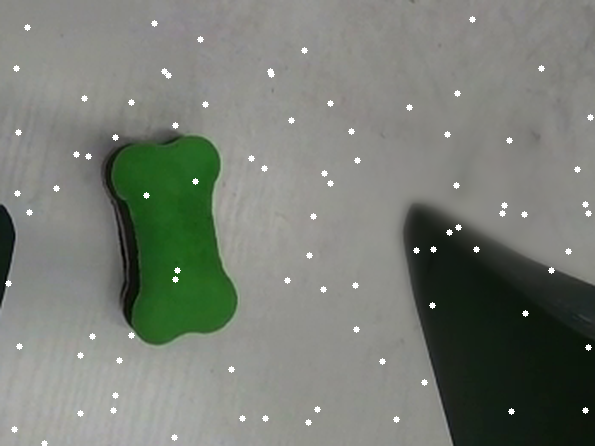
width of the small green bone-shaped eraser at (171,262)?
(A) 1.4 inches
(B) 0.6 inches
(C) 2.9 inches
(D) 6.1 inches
A
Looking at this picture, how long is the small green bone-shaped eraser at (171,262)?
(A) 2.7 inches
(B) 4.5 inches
A
